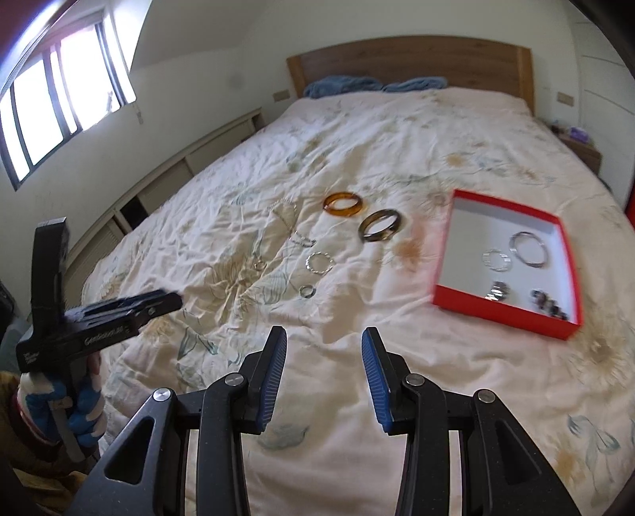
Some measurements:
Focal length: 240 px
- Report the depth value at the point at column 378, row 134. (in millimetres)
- 700 millimetres.
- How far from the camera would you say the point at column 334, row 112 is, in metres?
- 1.155 metres.
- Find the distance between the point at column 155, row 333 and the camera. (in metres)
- 0.294 metres.
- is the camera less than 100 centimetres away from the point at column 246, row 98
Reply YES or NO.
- NO.
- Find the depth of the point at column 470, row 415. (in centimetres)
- 6.2 centimetres.
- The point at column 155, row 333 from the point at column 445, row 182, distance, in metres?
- 0.582 metres.
